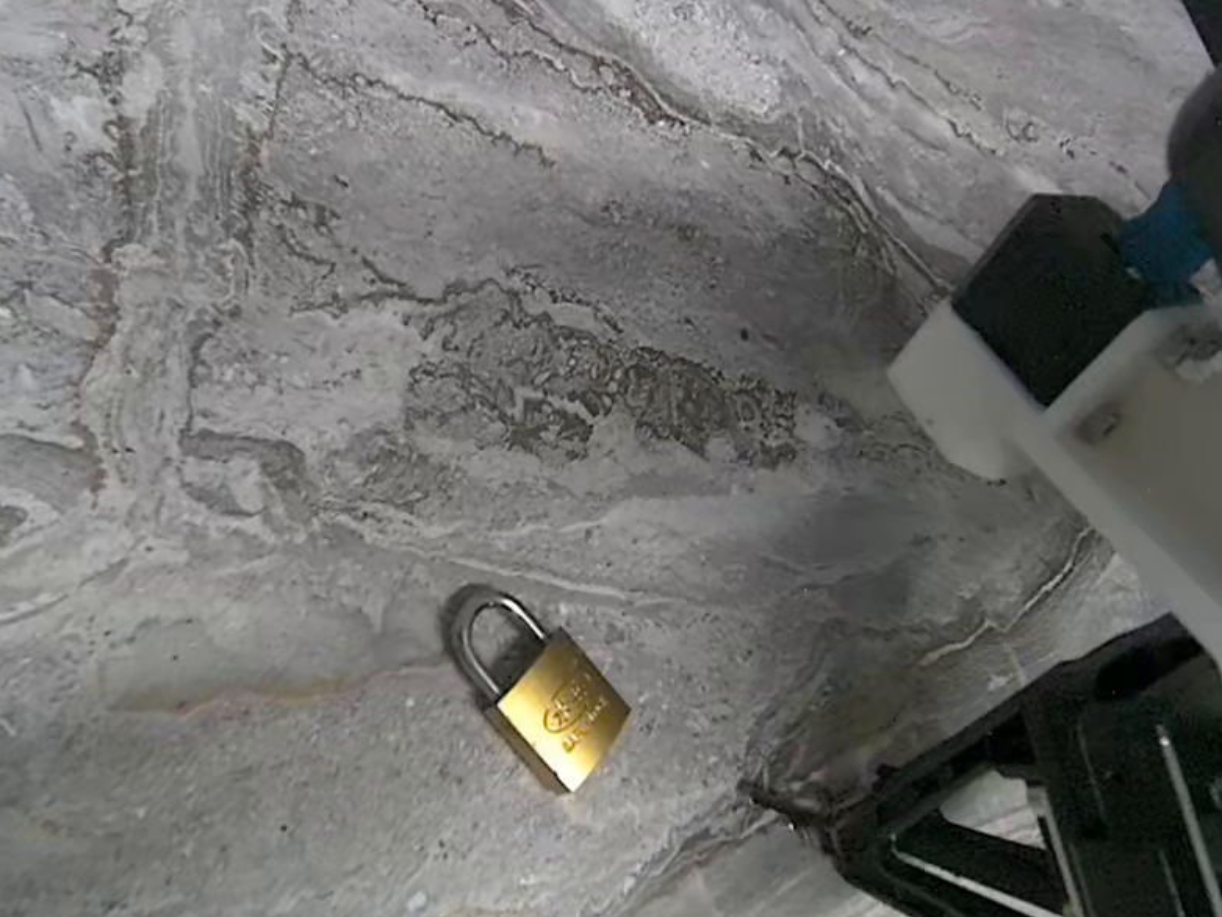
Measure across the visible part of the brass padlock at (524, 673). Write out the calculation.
Real span ≈ 4.5 cm
Endpoints: (455, 598), (603, 757)
Apparent span = sqrt((603 - 455)^2 + (757 - 598)^2) = 217 px
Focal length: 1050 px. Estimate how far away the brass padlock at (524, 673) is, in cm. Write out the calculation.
Distance = focal length * real span / apparent span = 1050 * 4.5 / 217 = 21.8 cm
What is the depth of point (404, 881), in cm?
20.7
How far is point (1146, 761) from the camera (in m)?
0.164
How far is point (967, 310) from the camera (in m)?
0.208
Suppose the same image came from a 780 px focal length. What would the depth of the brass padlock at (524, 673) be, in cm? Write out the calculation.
Distance = focal length * real span / apparent span = 780 * 4.5 / 217 = 16.2 cm
